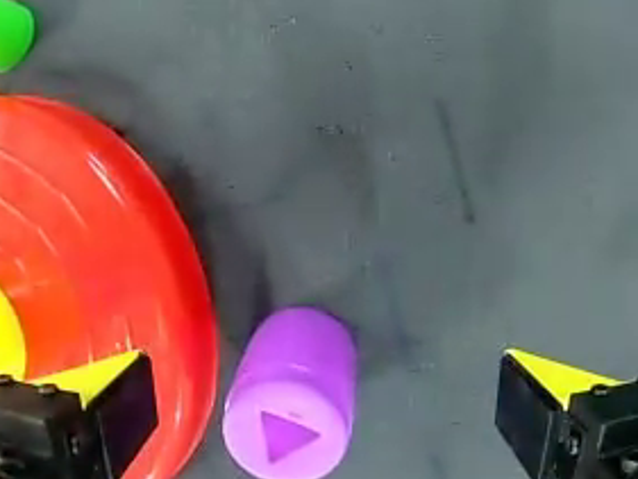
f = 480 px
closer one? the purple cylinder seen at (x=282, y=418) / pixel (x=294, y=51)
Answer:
the purple cylinder seen at (x=282, y=418)
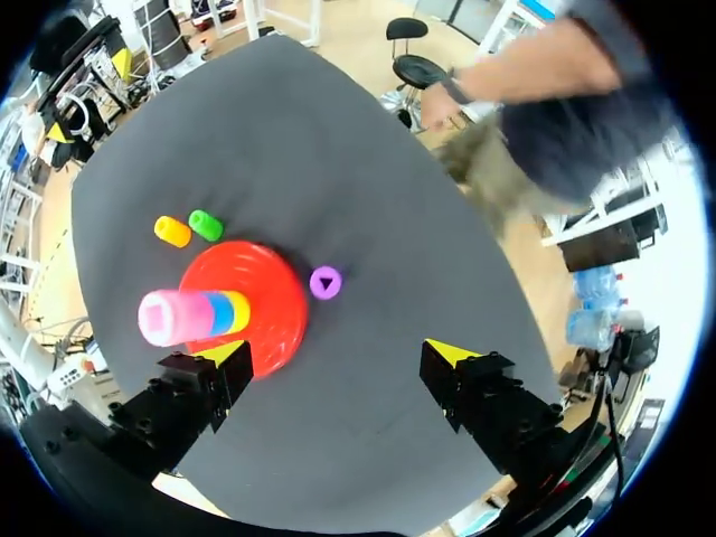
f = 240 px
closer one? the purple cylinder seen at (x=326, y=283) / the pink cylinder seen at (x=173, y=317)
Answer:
the pink cylinder
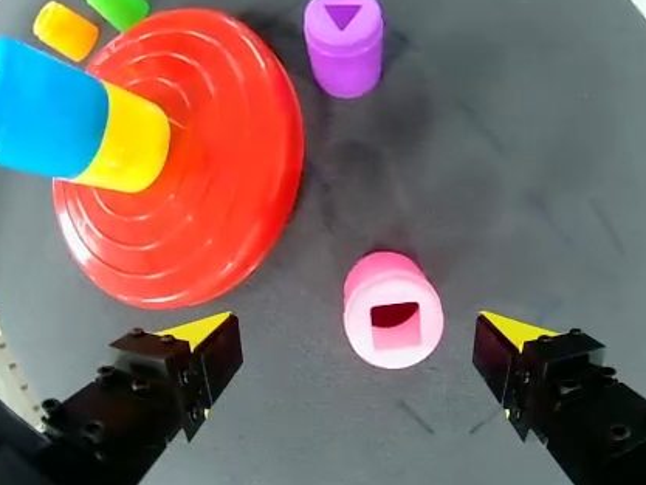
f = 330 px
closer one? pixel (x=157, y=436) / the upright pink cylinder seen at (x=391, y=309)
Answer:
pixel (x=157, y=436)
